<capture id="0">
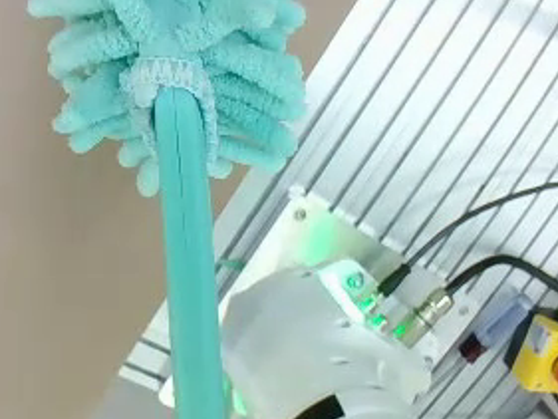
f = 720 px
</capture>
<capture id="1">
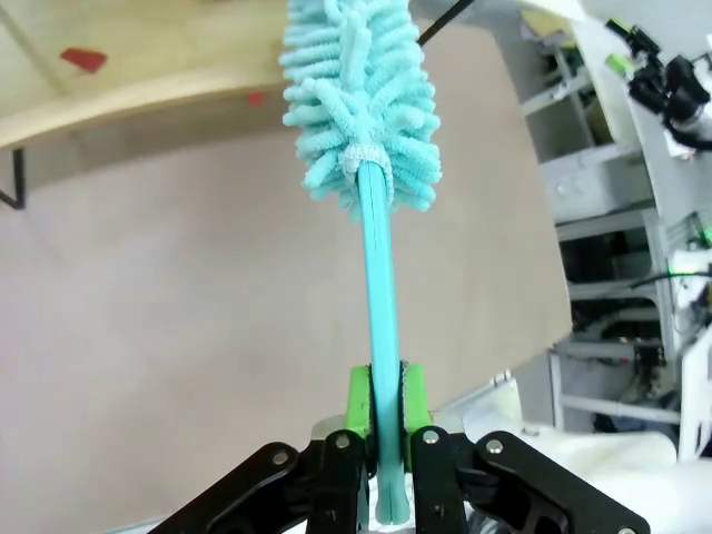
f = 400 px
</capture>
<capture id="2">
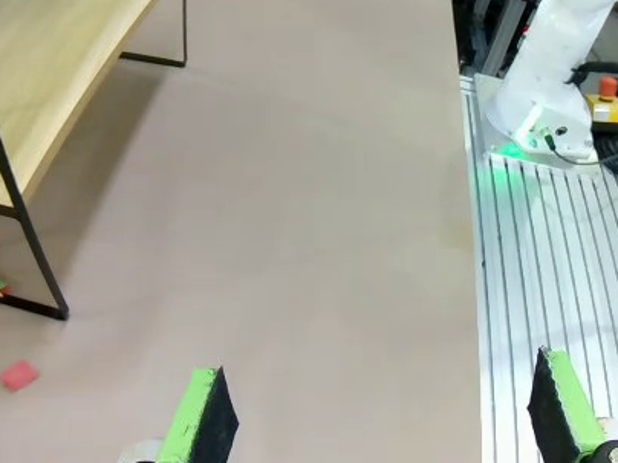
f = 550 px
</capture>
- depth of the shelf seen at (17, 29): 48.2 cm
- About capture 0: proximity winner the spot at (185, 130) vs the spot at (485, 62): the spot at (185, 130)
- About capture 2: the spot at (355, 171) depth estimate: 65.2 cm
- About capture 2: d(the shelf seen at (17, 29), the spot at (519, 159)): 80.5 cm
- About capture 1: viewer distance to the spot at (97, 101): 25.1 cm
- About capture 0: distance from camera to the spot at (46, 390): 48.1 cm
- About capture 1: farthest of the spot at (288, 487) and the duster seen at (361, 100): the duster seen at (361, 100)
